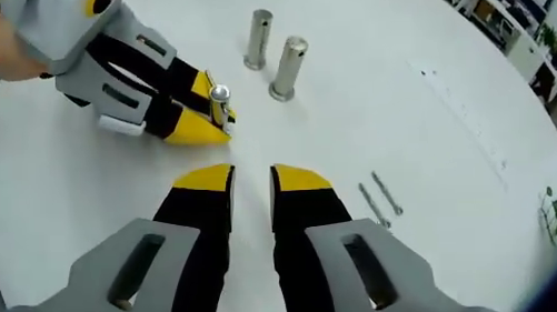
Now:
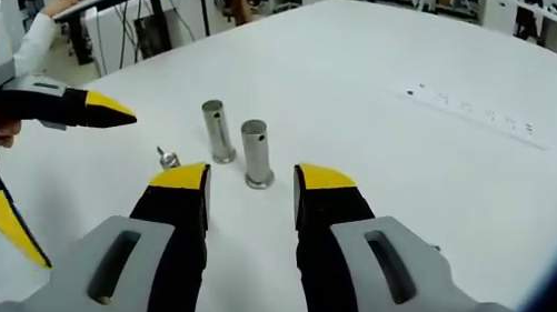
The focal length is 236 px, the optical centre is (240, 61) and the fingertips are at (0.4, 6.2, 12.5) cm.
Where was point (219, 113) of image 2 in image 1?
[267, 23]
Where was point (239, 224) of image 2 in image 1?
[256, 132]
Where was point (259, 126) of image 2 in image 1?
[302, 43]
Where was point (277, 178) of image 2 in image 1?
[296, 96]
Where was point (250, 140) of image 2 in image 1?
[290, 52]
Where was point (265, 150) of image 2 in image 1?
[297, 67]
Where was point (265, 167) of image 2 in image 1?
[290, 82]
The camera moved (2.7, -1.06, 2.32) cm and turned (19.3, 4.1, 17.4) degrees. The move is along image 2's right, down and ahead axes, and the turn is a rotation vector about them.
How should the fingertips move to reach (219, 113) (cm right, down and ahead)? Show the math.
Match in image 1: (267, 23)
Lens distortion: small
Without the rotation = (267, 23) rotated by (-19.3, -4.1, -17.4) degrees = (250, 98)
Shift in x = 250 - 219 = 31 px
Pixels from centre = 250 - 240 = 10 px
Depth = (focal length * move right - pixels from centre * move ahead) / shift = (236 * 2.7 - 10 * 2.32) / 31 = (637.2 - 23.2) / 31 = 614 / 31 = 19.8 cm
Right of the camera = (x - centre x) * depth / focal length = (219 - 240) * 19.8 / 236 = -1.8 cm
Down from the camera = (y - centre y) * depth / focal length = (113 - 61) * 19.8 / 236 = 4.4 cm
Offset = (right, down, depth) - fingertips = (-1.8, 4.4, 19.8) - (0.4, 6.2, 12.5) = (-2.2, -1.8, 7.3) cm
Between the fingers? no
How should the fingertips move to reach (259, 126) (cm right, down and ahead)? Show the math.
Match in image 1: (302, 43)
Lens distortion: small
Without the rotation = (302, 43) rotated by (-19.3, -4.1, -17.4) degrees = (289, 107)
Shift in x = 289 - 259 = 30 px
Pixels from centre = 289 - 240 = 49 px
Depth = (focal length * move right - pixels from centre * move ahead) / shift = (236 * 2.7 - 49 * 2.32) / 30 = (637.2 - 113.68) / 30 = 523.52 / 30 = 17.5 cm
Right of the camera = (x - centre x) * depth / focal length = (259 - 240) * 17.5 / 236 = 1.4 cm
Down from the camera = (y - centre y) * depth / focal length = (126 - 61) * 17.5 / 236 = 4.8 cm
Offset = (right, down, depth) - fingertips = (1.4, 4.8, 17.5) - (0.4, 6.2, 12.5) = (1.0, -1.4, 5.0) cm
Between the fingers? no
